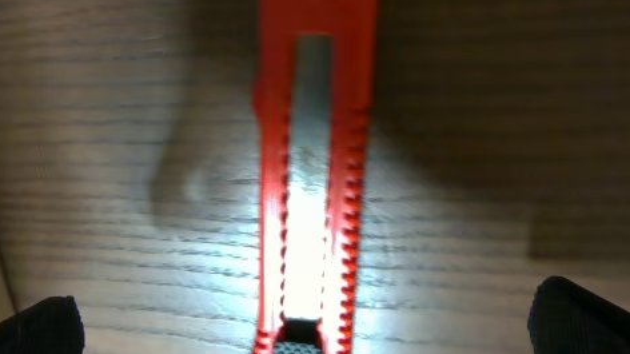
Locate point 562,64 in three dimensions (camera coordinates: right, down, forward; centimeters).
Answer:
(5.3, -2.4, 9.6)

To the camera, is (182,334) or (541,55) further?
(182,334)

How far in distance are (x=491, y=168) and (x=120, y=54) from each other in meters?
0.09

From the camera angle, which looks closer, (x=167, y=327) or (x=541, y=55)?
(x=541, y=55)

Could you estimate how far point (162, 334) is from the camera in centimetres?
13.2

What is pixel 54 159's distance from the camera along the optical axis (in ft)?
0.38

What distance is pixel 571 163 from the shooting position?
10.3 centimetres

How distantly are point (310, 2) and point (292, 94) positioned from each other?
0.064 ft

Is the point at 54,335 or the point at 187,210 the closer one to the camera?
the point at 54,335

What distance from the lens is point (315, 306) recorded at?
0.11 meters

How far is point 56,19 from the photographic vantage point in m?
0.10

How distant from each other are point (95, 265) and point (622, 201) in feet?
0.46

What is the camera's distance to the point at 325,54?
91 mm

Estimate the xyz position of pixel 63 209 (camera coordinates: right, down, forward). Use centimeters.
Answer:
(-7.3, 0.9, 12.0)

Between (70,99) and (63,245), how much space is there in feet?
0.15

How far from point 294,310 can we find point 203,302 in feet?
0.10

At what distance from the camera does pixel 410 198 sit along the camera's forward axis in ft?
0.36

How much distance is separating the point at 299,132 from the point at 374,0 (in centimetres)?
3.2

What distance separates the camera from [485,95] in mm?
99

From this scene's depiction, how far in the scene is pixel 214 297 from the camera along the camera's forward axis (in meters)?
0.13

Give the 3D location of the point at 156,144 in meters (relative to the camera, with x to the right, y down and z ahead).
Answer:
(-0.042, -0.008, 0.111)
